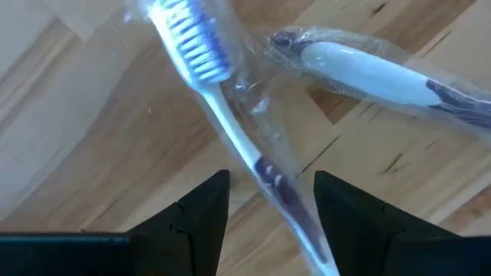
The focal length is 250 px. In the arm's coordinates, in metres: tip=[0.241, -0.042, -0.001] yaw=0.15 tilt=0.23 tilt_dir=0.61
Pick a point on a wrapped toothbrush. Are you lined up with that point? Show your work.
Wrapped toothbrush: pixel (229, 131)
Where the gripper would land: (264, 175)
Error right in the image ≈ -0.016 m
Error up in the image ≈ 0.022 m
Image right, in the arm's axes = (cos(yaw), sin(yaw)) = (cos(0.15), sin(0.15)) = (0.989, 0.149)
Image up, in the arm's axes = (-sin(yaw), cos(yaw)) = (-0.149, 0.989)
Move = error right · image right + error up · image up = -0.016 · (0.989, 0.149) + 0.022 · (-0.149, 0.989) = (-0.019, 0.019) m
New position = tip + move = (0.241, -0.042) + (-0.019, 0.019) = (0.222, -0.023) m
Length of the move = √((-0.019)² + 0.019²) = 0.027 m
Lined up (within 0.02 m)? 0.027 ≥ 0.02, so no
